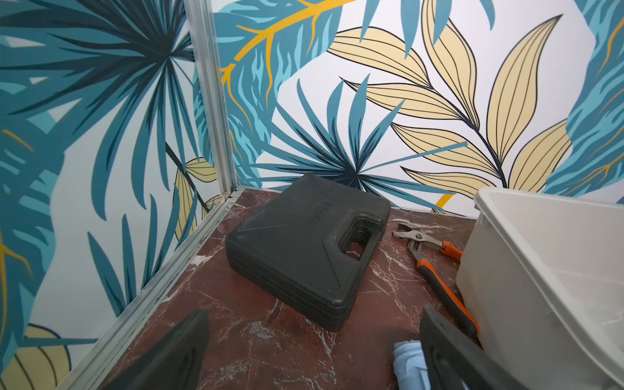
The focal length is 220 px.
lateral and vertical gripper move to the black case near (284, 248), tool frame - left: 3.6 centimetres / down: 10.5 centimetres
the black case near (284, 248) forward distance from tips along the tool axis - 16.8 centimetres
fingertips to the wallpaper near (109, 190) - 33.2 centimetres
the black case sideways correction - left: 3.6 centimetres
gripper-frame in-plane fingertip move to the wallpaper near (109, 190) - left: 26.6 centimetres / down: 3.7 centimetres
